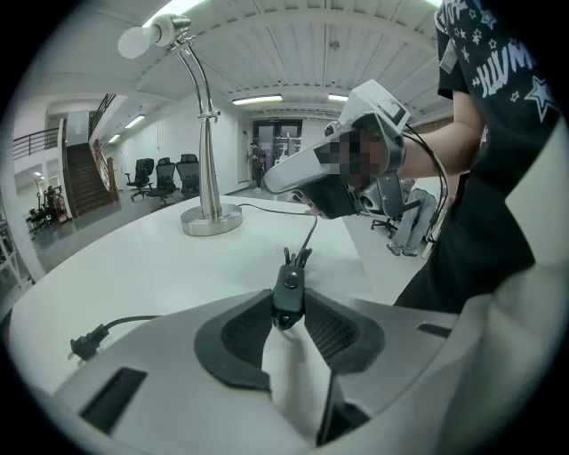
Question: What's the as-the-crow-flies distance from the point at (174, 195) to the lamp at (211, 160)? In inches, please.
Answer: 130.0

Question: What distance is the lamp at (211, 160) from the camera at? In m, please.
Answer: 0.259

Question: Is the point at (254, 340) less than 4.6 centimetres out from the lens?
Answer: no

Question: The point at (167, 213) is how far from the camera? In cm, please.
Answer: 35.6

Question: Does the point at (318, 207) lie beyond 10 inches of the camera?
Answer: no

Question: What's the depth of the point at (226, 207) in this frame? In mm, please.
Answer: 347

